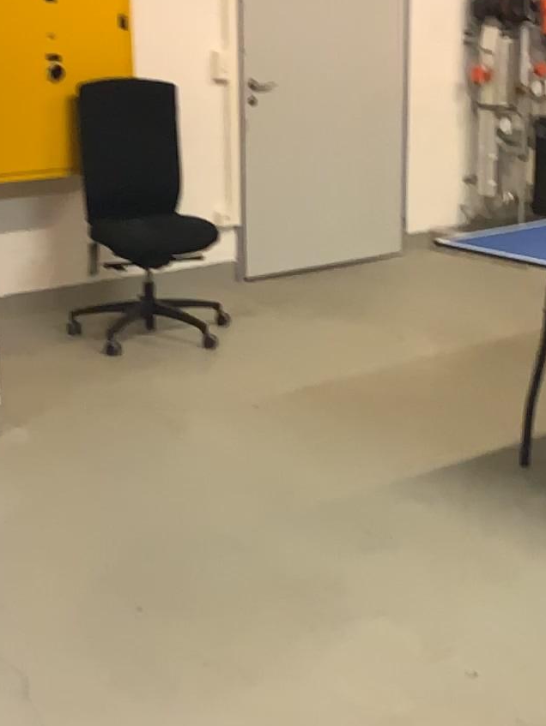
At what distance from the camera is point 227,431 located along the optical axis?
188 inches

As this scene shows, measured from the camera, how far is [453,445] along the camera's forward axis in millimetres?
4629

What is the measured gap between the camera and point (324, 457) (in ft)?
14.9

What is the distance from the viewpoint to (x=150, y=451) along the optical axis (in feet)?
15.0

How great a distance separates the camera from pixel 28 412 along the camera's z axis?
4.94 metres

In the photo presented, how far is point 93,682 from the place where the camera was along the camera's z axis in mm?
3114
